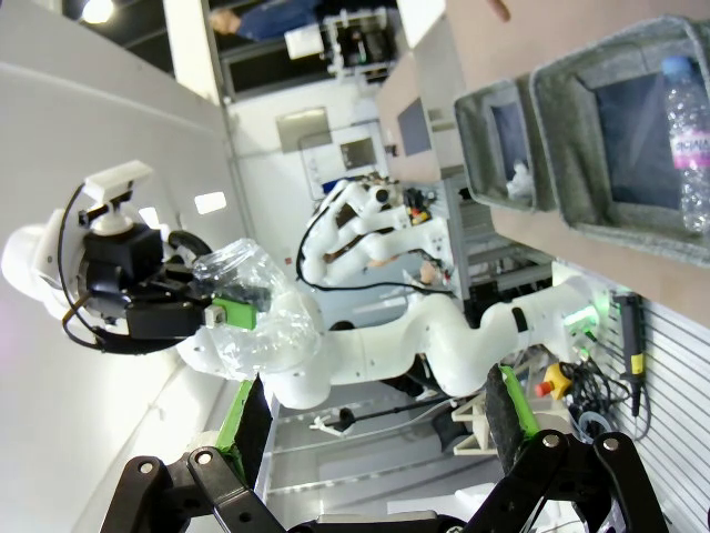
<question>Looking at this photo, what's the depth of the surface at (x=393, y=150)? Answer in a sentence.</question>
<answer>The camera is 2.52 m from the surface at (x=393, y=150).</answer>
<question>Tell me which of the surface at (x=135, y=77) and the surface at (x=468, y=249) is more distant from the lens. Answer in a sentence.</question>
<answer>My answer is the surface at (x=135, y=77).</answer>
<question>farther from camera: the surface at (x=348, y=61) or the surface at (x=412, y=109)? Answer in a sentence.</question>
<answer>My answer is the surface at (x=348, y=61).</answer>
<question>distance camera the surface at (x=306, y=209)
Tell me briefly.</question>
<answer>About 5.94 m.</answer>
